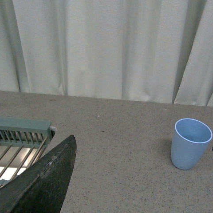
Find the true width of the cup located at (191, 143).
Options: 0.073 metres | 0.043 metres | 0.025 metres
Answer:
0.073 metres
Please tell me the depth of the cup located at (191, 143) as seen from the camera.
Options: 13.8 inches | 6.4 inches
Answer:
13.8 inches
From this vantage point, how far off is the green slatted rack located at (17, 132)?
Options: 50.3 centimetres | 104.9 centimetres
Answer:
50.3 centimetres
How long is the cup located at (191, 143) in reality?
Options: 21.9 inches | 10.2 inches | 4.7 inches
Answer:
4.7 inches
